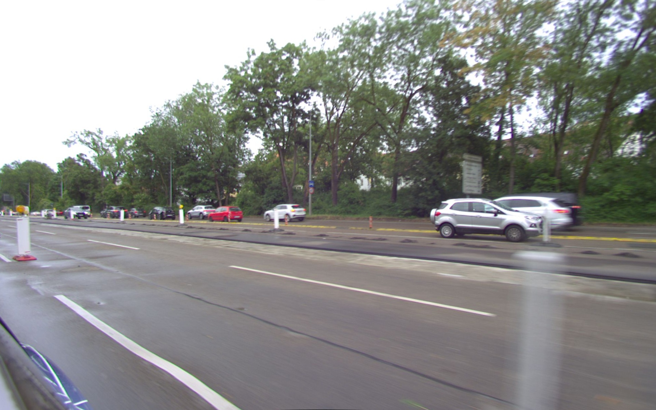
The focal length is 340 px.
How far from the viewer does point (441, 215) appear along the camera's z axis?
14.3m

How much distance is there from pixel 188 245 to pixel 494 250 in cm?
1052

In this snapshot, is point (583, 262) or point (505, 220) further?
point (505, 220)

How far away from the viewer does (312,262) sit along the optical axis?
106 ft

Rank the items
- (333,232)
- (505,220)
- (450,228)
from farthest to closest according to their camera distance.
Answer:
1. (333,232)
2. (450,228)
3. (505,220)

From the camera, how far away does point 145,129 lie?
50774 millimetres

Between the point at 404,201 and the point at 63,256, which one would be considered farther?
the point at 404,201

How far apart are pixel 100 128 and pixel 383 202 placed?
63.8 m

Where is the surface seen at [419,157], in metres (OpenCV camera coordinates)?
(6.72, -3.16, 23.84)

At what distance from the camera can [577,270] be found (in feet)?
23.6

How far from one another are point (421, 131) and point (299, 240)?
13.8 m

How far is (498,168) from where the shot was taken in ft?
77.4

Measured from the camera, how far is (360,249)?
36.1 ft

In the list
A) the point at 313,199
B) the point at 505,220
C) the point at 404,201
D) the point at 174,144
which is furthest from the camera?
the point at 174,144

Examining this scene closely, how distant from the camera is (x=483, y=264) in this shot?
8.24 metres

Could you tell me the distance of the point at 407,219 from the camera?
25949 mm

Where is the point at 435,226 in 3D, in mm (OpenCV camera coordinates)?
(4772, 912, 14456)

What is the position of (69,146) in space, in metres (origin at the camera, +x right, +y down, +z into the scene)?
(-48.71, -10.74, 65.41)

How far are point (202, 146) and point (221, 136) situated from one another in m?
6.58

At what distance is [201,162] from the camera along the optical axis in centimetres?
4447

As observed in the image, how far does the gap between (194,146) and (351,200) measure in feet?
87.4

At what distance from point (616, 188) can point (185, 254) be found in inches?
930
